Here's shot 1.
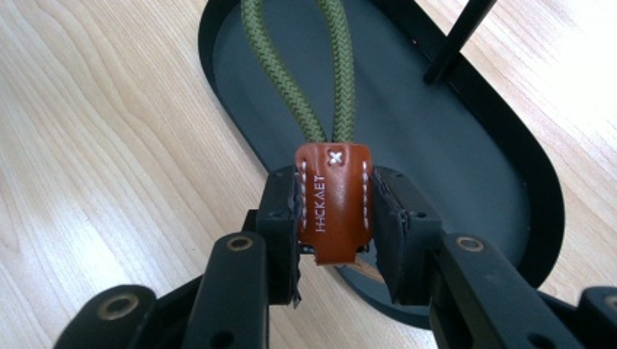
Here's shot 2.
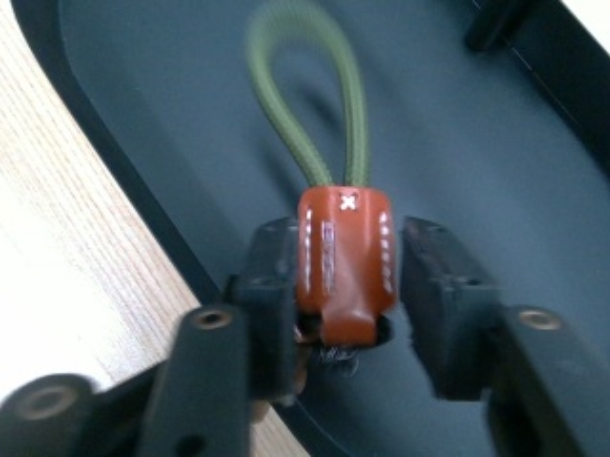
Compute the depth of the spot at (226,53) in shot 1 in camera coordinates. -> 25.2 centimetres
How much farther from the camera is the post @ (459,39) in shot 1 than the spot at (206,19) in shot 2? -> 2.8 centimetres
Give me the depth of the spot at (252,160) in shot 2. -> 16.0 centimetres
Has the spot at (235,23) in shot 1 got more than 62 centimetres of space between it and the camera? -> No
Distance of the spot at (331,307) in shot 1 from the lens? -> 21.4 centimetres
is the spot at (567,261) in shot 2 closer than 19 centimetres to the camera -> Yes
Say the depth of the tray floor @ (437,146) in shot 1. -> 23.0 centimetres
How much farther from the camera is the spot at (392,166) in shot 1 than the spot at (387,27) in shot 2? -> 6.3 centimetres
